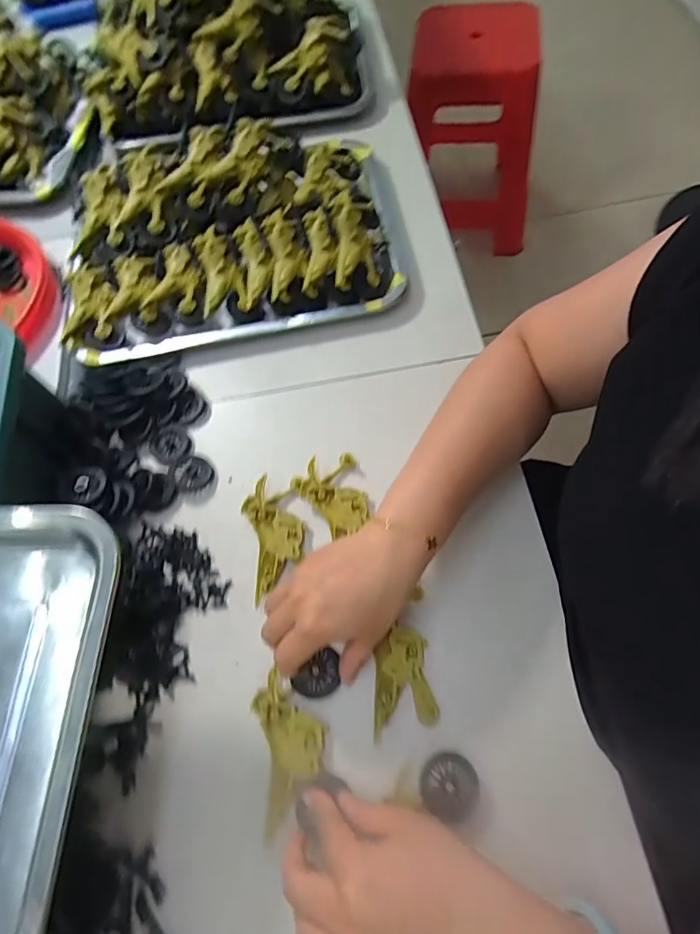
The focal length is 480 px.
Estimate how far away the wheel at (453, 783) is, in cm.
31.4
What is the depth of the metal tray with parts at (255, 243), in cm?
50.6
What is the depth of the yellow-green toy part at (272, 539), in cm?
39.8
